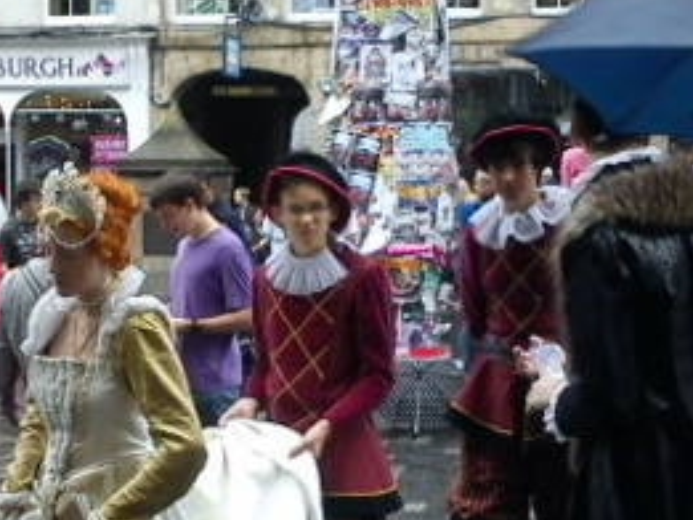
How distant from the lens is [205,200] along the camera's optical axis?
8.28 metres

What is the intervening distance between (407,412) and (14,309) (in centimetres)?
523

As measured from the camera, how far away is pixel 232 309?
312 inches

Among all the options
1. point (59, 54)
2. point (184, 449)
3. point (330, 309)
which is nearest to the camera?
point (184, 449)

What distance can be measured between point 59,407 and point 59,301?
0.32 m

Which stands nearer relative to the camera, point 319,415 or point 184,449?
point 184,449

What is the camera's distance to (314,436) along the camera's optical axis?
5075 millimetres

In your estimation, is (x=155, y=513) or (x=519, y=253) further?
(x=519, y=253)

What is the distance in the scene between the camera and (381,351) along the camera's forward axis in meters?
5.24

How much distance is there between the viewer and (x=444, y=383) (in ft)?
39.3

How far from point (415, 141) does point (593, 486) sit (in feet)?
29.0

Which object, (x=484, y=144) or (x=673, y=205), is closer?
(x=673, y=205)

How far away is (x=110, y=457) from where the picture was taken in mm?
4472

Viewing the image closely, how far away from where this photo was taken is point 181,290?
7955 millimetres

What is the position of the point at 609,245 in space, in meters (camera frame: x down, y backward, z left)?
(-0.03, -4.13, -0.64)

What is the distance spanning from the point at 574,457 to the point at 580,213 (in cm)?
65

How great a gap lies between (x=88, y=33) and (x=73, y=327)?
23507 mm

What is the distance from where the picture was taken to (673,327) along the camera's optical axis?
13.7 feet

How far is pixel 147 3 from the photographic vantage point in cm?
2747

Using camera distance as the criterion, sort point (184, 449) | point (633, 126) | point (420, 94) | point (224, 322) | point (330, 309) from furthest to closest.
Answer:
point (420, 94)
point (224, 322)
point (330, 309)
point (184, 449)
point (633, 126)

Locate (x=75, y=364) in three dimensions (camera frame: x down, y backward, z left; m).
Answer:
(0.29, -4.50, 0.74)

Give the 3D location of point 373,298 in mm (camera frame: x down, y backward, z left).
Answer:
(123, -5290, -82)

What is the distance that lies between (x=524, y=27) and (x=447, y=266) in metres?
14.0
